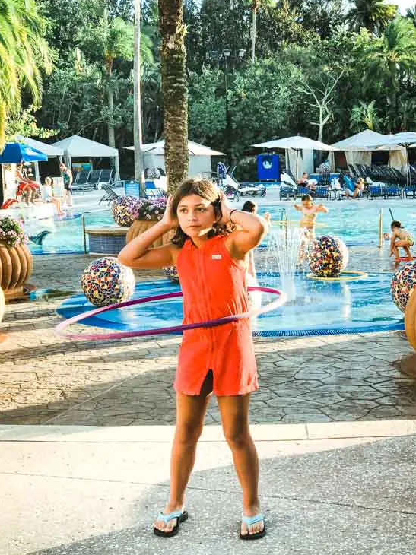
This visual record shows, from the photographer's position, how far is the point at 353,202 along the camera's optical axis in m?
32.9

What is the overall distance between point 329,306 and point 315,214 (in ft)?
18.0

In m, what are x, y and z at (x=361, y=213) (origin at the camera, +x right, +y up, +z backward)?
(5.50, 2.30, -28.38)

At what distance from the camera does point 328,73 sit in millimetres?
51170

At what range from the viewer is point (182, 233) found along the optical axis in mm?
3911

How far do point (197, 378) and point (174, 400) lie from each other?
113 inches

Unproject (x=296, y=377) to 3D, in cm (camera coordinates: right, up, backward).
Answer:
(81, -91, -724)

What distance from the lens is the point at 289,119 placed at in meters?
52.2

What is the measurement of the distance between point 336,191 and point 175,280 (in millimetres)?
23177

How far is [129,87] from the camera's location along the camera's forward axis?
175 feet

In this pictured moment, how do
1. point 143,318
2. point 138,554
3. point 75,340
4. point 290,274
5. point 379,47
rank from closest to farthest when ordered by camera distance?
1. point 138,554
2. point 75,340
3. point 143,318
4. point 290,274
5. point 379,47

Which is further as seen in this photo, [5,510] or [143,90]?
[143,90]

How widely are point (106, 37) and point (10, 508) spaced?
52.1 metres

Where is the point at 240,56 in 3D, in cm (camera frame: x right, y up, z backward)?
(254, 1719, -6165)

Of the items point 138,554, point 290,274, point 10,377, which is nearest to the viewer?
point 138,554

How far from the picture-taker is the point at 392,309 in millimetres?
10936

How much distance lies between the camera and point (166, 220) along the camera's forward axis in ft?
12.6

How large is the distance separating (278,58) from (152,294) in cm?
4427

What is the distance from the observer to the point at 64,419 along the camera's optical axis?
6073 mm

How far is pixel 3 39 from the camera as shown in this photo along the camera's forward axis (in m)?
19.9

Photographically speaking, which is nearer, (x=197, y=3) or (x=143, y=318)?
(x=143, y=318)

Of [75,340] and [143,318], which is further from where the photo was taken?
[143,318]

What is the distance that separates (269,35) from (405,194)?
3246 cm
